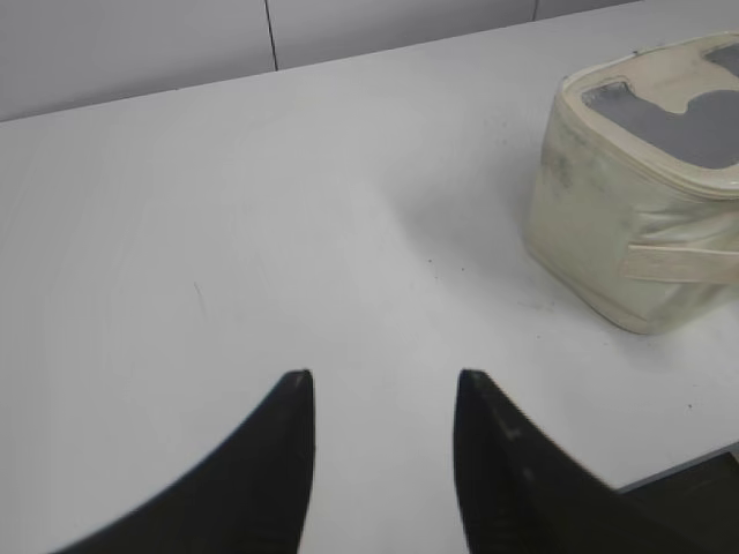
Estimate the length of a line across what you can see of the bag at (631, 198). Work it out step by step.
Actual size ~ 19.9 cm
Edge pixels: (631, 54), (631, 331)
Size in pixels = 331 - 54 = 277 px
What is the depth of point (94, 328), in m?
0.438
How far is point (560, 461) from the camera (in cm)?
8.3
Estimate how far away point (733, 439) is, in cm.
36.6
